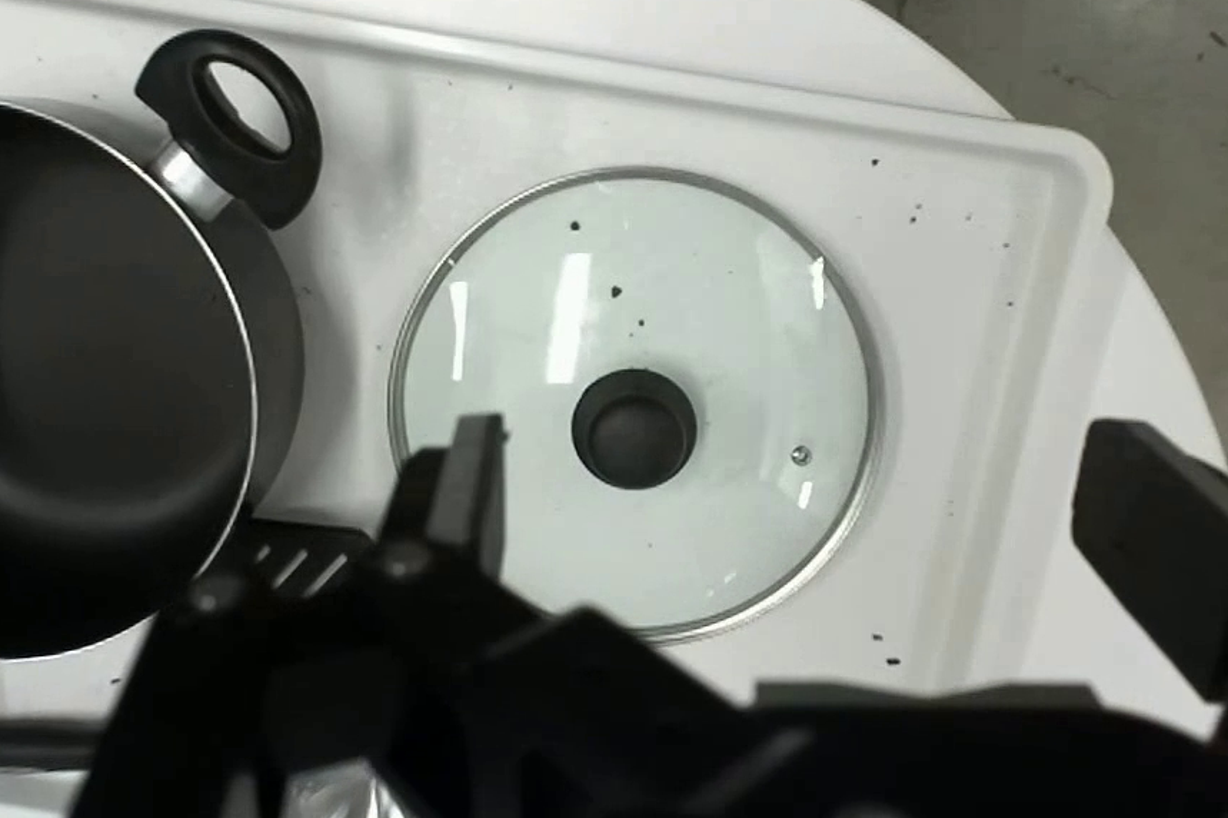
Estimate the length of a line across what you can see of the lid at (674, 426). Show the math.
True size ~ 24.6 cm
Opposite edges: (483, 220), (812, 574)
Size in pixels = sqrt((812 - 483)**2 + (574 - 220)**2) = 483 px
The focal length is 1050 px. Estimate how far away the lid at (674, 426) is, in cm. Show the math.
Depth = focal length * true size / size in pixels = 1050 * 24.6 / 483 = 53.5 cm
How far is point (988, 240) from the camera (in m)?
0.505
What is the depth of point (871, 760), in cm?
8.4
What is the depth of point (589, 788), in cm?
8.3
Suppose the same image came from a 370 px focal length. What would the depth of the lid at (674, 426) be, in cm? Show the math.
Depth = focal length * true size / size in pixels = 370 * 24.6 / 483 = 18.8 cm
